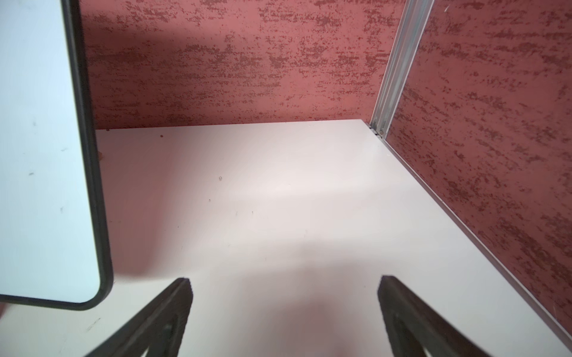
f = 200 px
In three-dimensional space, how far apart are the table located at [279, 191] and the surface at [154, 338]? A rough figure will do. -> 23 cm.
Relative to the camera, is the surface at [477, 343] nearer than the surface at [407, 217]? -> Yep.
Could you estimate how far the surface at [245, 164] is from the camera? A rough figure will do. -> 34 cm.
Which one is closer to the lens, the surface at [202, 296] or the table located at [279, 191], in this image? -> The surface at [202, 296].
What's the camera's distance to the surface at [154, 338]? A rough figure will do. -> 7 cm.
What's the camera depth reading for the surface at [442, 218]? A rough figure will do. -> 26 cm.
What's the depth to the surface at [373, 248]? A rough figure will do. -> 23 cm.
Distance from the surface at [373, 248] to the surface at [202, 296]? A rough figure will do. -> 18 cm.
